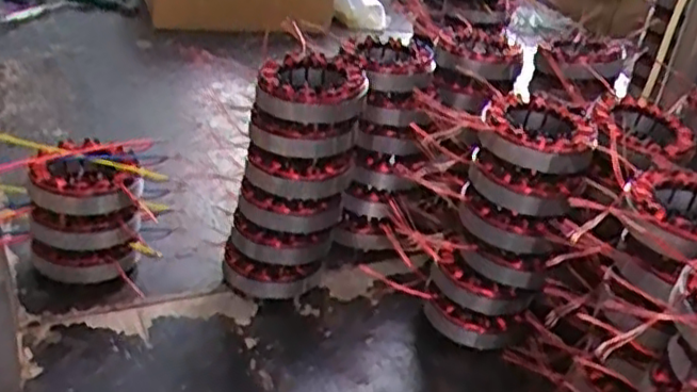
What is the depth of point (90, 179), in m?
0.604
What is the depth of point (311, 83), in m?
0.573
